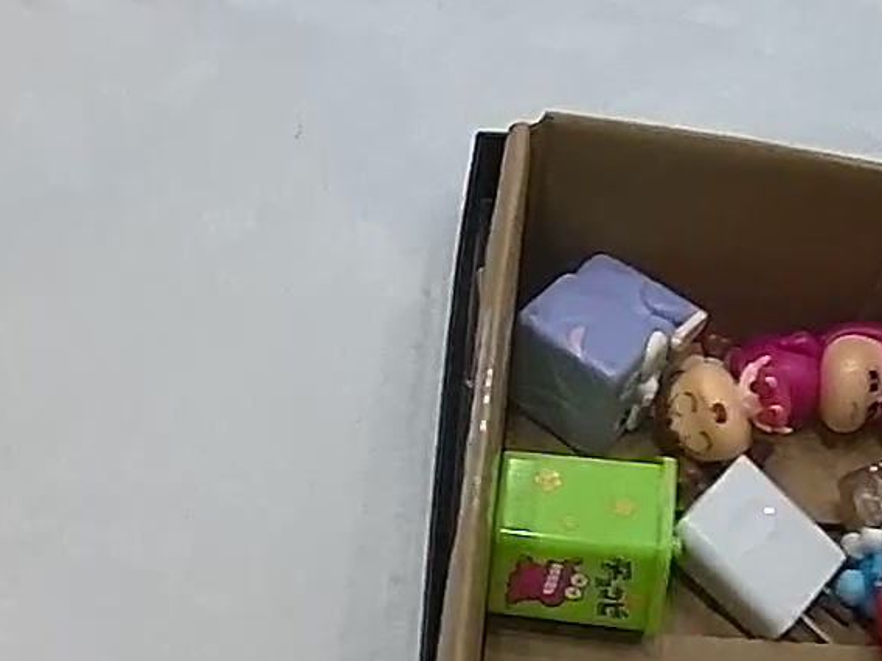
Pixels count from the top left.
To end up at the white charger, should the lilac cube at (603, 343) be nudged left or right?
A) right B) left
A
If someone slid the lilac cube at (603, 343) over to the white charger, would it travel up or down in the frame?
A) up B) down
B
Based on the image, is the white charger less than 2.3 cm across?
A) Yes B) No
B
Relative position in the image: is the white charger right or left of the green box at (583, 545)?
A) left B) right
B
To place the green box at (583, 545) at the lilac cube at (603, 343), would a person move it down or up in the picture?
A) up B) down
A
